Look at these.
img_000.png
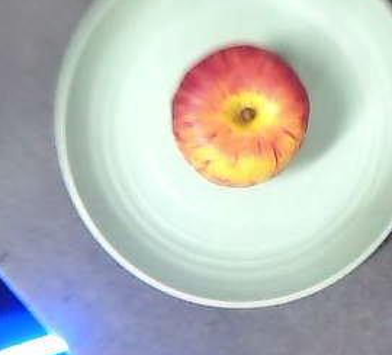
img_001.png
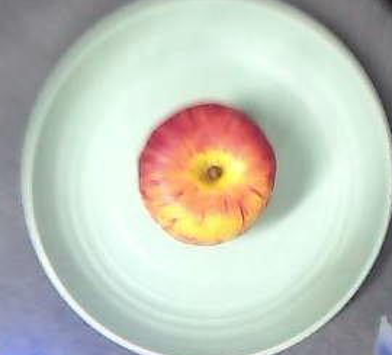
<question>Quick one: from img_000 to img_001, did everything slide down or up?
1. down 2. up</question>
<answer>1</answer>
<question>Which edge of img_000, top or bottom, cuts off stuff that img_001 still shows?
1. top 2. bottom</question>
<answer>1</answer>
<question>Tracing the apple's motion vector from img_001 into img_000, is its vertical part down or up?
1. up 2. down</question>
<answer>1</answer>
